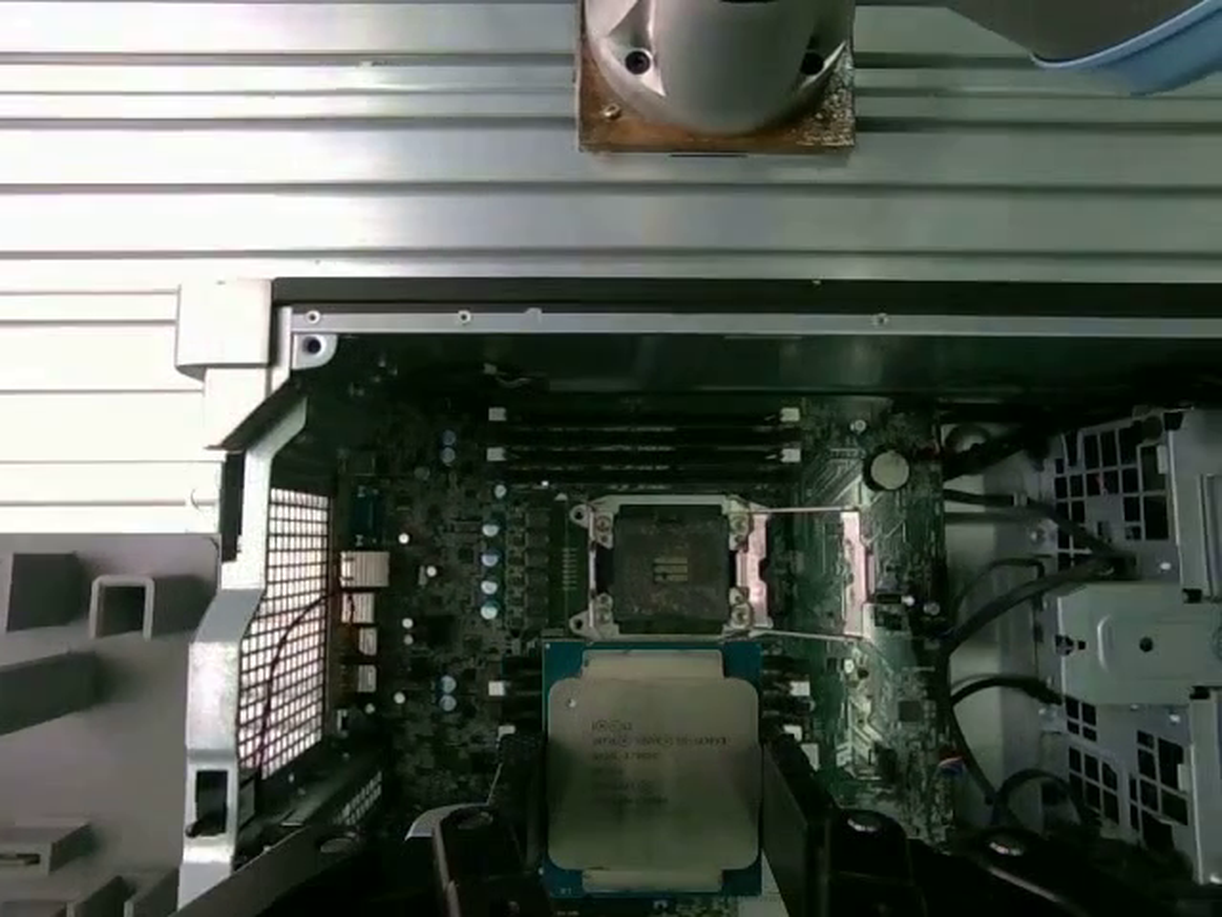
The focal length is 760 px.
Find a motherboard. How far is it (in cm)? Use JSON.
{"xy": [652, 539], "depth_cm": 38.8}
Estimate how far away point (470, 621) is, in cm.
38.5
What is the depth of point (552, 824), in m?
0.151
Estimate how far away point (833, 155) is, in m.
0.435
